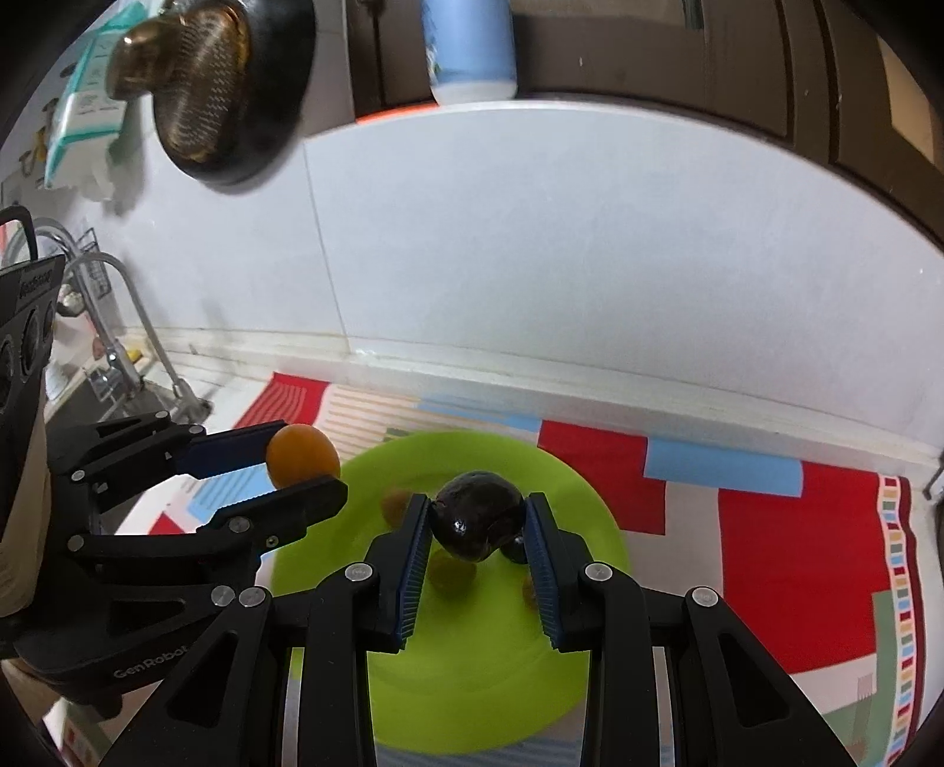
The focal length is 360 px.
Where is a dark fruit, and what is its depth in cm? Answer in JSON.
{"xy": [477, 512], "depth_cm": 10.8}
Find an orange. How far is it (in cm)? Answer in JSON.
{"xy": [300, 454], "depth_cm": 13.5}
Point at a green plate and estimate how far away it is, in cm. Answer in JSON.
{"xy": [477, 680], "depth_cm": 15.6}
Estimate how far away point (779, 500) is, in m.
0.214
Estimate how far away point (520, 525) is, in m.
0.112
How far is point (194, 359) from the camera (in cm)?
42.0
